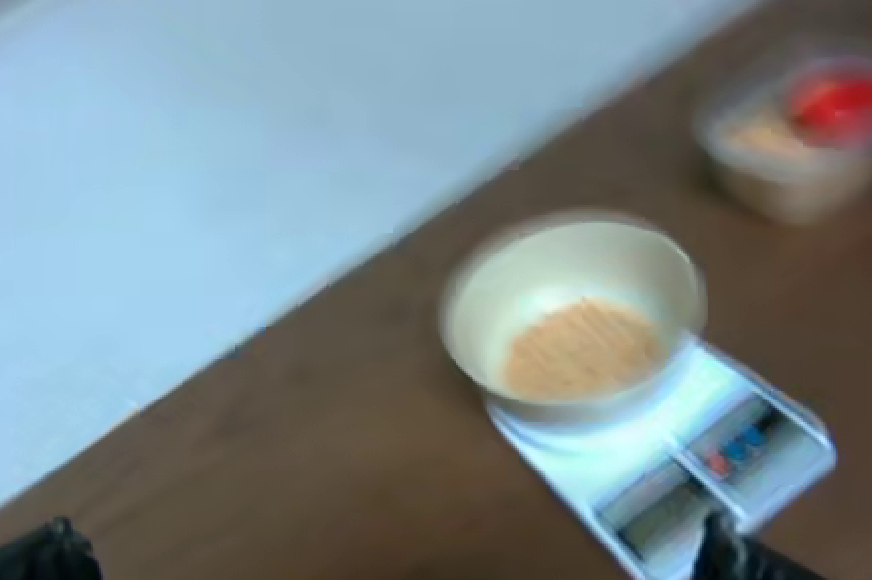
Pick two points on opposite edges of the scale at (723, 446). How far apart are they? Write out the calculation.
Physical size ≈ 15.6 cm
Opposite edges: (570, 507), (745, 368)
Apparent size = √((745 - 570)² + (507 - 368)²) = 223 px
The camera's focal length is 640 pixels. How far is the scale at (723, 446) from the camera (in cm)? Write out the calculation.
Distance from the camera = focal length · physical size / apparent size = 640 · 15.6 / 223 = 44.8 cm
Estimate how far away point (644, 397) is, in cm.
40.5
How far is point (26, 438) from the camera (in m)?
0.65
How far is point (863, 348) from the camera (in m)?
0.44
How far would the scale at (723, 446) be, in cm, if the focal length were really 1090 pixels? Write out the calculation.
Distance from the camera = focal length · physical size / apparent size = 1090 · 15.6 / 223 = 76.3 cm
